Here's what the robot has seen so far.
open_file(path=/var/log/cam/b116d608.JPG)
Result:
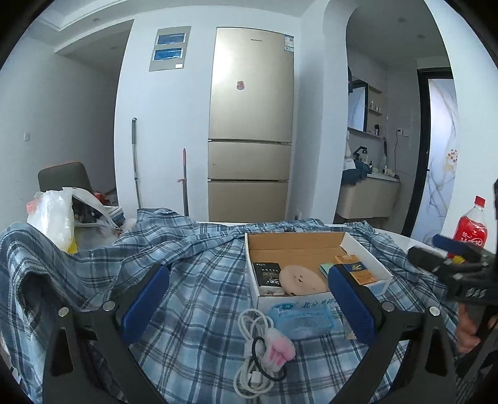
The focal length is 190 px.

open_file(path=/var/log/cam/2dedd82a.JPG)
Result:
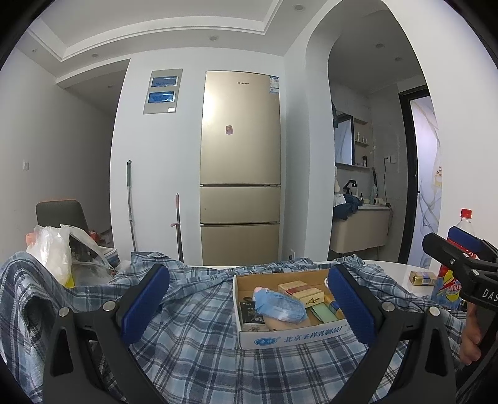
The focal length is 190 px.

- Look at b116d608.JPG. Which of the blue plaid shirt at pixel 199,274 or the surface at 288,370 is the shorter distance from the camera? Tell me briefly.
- That's the surface at 288,370.
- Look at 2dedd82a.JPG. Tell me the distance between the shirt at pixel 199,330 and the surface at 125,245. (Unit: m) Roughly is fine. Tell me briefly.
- 1.71 meters
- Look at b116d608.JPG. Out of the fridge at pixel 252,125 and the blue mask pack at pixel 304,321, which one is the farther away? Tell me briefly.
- That would be the fridge.
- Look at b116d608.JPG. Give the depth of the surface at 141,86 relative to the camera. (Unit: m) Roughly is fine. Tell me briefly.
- Roughly 1.24 meters from the viewpoint.
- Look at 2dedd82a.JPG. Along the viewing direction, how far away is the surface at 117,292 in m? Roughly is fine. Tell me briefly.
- Roughly 0.27 meters from the viewpoint.
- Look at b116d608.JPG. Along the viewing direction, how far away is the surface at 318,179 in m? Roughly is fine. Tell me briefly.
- 1.36 meters or so.
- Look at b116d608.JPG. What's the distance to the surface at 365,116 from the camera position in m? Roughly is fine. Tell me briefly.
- The surface at 365,116 sits about 1.65 meters away.
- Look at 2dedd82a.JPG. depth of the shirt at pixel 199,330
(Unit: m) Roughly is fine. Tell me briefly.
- I'd estimate 0.26 meters.
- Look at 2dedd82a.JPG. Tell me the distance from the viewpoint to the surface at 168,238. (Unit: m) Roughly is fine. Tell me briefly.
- Its depth is about 1.63 meters.
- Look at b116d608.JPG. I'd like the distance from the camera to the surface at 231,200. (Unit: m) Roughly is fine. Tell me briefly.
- Somewhere near 1.22 meters.
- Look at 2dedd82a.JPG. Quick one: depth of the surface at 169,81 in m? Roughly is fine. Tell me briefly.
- Close to 1.43 meters.
